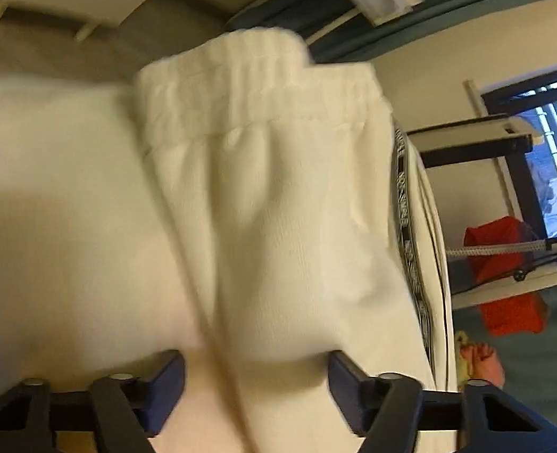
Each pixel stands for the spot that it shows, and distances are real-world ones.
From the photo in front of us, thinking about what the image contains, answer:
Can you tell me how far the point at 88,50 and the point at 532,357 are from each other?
1962mm

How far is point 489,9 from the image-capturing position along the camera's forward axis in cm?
138.9

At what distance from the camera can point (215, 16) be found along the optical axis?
170.2cm

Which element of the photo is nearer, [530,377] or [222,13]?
[530,377]

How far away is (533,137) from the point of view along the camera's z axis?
795 mm

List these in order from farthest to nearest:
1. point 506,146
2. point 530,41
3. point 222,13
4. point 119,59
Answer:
point 222,13, point 530,41, point 119,59, point 506,146

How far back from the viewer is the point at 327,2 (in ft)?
5.289

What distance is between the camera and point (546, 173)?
150.2 cm

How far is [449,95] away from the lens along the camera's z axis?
1.582m

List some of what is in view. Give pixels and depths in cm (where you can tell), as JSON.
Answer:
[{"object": "red cloth", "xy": [513, 315], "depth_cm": 107.0}, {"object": "ribbed waistband", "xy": [255, 73]}]

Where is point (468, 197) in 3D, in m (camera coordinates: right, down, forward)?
(0.811, -0.138, 1.563)

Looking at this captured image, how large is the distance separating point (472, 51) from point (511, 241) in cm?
93.9

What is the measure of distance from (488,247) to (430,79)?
36.05 inches

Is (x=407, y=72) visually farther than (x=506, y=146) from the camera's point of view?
Yes

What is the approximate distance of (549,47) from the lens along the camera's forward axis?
1.343 m

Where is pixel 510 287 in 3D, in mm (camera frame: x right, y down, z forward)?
(643, 152, 959)

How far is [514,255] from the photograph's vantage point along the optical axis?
3.402ft

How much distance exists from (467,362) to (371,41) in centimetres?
138.3
